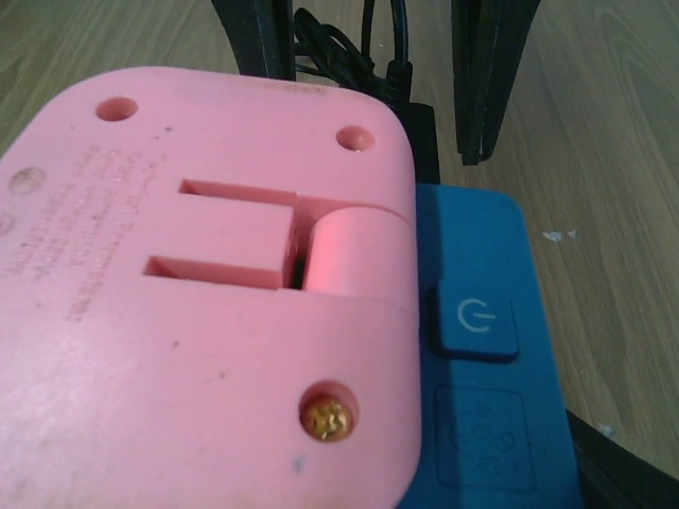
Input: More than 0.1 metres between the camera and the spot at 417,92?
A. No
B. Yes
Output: B
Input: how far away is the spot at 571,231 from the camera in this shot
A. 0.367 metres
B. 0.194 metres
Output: B
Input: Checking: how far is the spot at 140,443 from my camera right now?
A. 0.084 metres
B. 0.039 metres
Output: B
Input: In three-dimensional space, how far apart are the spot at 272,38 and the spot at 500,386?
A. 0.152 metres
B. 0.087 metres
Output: B
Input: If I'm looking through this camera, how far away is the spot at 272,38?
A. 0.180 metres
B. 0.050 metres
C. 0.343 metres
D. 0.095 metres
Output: D
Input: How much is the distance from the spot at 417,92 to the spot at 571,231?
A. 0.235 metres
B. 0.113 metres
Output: B
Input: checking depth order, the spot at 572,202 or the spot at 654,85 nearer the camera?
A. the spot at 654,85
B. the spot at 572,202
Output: B
